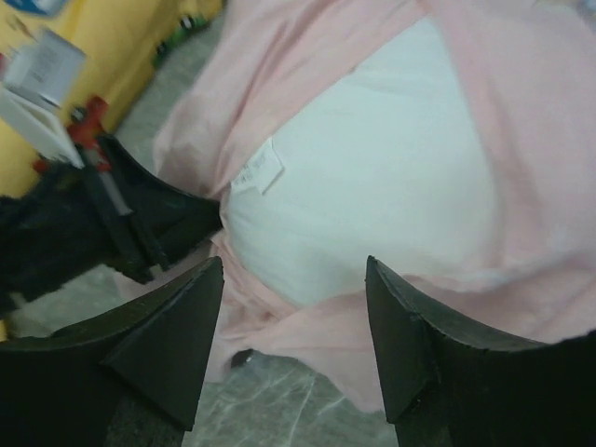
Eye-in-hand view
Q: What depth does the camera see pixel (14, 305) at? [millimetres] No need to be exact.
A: 204 mm
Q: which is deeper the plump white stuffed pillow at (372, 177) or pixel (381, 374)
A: The plump white stuffed pillow at (372, 177)
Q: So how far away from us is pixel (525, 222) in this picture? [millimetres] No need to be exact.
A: 200 mm
